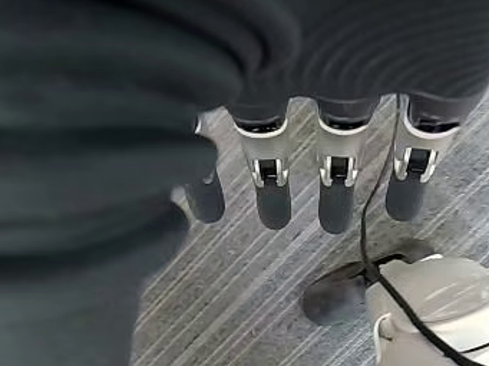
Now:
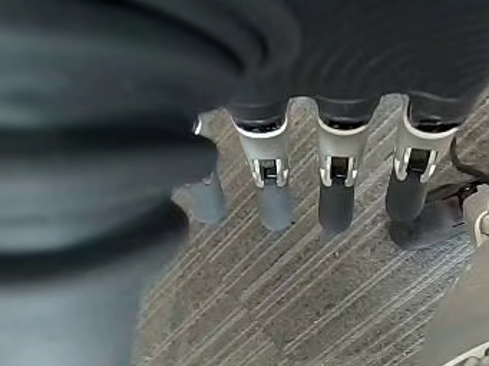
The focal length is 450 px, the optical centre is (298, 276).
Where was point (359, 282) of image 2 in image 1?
[278, 359]
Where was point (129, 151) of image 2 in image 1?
on the gripper
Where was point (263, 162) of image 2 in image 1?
on the gripper
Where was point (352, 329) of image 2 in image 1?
out of view
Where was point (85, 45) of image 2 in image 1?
on the gripper
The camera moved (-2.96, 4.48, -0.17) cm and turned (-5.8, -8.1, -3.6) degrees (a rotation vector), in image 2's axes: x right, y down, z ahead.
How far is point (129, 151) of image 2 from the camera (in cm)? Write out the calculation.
Same point in image 1: it moves with the camera, so can't triangulate
Estimated depth ≈ 5.6 cm
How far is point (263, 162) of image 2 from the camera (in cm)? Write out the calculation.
Same point in image 1: it moves with the camera, so can't triangulate
Estimated depth ≈ 16.3 cm
